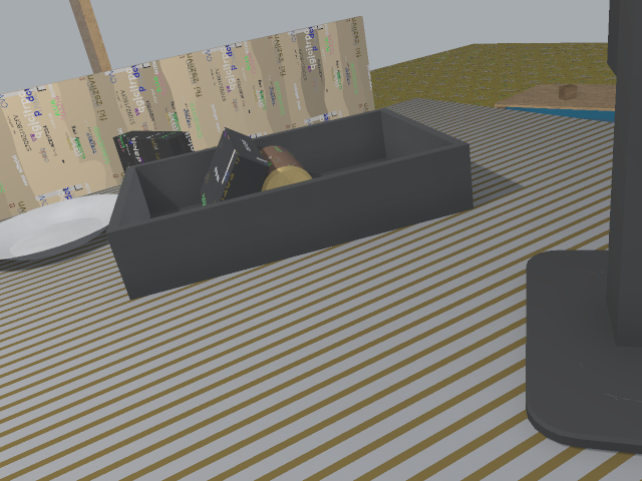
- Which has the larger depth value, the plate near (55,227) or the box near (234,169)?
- the plate
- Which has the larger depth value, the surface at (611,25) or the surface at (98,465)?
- the surface at (611,25)
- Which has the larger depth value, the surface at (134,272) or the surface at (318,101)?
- the surface at (318,101)
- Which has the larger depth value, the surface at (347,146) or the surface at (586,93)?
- the surface at (586,93)
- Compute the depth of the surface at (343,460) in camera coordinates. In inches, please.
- 12.6 in
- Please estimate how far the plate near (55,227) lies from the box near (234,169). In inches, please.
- 14.2 in
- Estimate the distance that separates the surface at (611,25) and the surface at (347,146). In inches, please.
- 14.7 in
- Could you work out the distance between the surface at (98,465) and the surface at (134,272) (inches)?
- 9.0 in
